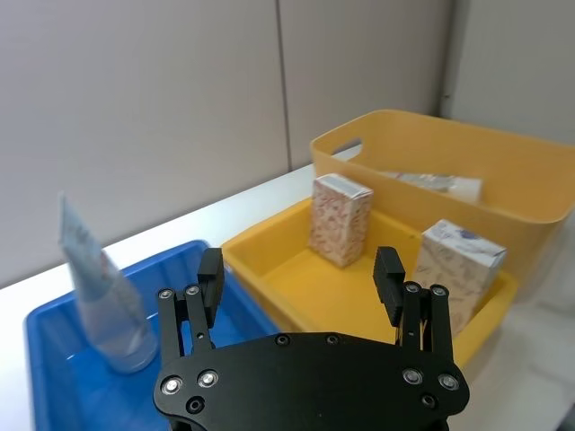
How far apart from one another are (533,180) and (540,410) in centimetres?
28.7

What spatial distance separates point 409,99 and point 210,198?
1.651 ft

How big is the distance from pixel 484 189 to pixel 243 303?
0.396 metres

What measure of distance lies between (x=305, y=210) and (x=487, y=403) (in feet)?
0.861

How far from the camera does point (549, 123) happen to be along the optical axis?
0.665 metres

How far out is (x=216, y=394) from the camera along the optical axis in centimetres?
10.4

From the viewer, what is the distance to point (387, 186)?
15.16 inches

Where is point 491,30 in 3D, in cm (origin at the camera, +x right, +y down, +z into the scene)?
(39.8, -36.2, 67.8)

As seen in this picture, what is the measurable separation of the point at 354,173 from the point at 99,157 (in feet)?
1.017

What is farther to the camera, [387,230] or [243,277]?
[387,230]

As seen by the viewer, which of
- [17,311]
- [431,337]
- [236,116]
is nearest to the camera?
[431,337]

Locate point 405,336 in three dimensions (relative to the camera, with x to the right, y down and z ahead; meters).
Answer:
(0.046, 0.046, 0.136)

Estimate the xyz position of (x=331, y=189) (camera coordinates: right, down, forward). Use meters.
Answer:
(0.050, -0.031, 0.400)

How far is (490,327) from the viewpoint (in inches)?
10.93

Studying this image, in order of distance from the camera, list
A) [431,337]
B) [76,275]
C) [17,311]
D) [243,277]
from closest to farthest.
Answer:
1. [431,337]
2. [76,275]
3. [243,277]
4. [17,311]

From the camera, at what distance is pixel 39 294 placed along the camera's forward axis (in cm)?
40.5

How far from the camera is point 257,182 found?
2.090 ft

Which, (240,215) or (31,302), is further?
(240,215)

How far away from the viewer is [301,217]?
0.436 meters

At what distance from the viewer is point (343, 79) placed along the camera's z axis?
649 millimetres

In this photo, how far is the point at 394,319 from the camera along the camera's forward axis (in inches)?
5.91

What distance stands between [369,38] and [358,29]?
3.3cm

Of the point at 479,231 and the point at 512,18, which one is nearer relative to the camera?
the point at 479,231
